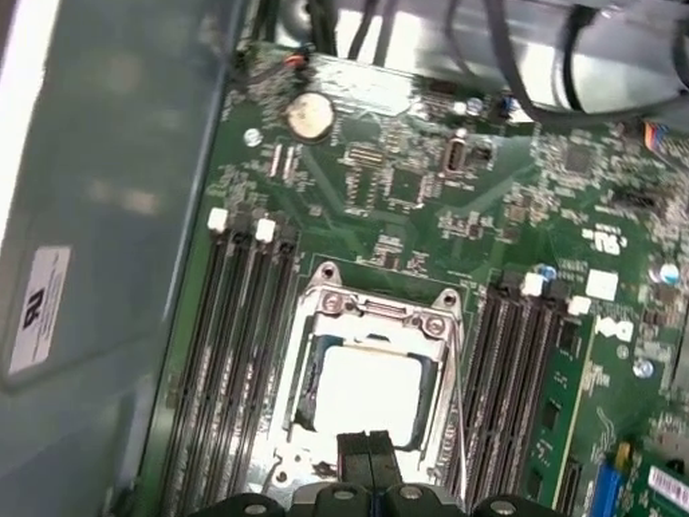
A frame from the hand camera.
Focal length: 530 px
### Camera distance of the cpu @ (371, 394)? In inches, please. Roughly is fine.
9 inches.

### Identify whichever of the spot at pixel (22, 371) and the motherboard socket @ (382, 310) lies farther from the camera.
The motherboard socket @ (382, 310).

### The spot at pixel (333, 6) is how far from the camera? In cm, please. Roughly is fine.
25 centimetres.

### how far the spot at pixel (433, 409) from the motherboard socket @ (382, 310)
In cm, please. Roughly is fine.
5 centimetres.

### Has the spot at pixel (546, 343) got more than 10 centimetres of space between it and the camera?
Yep.

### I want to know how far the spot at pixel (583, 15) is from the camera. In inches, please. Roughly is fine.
10 inches.

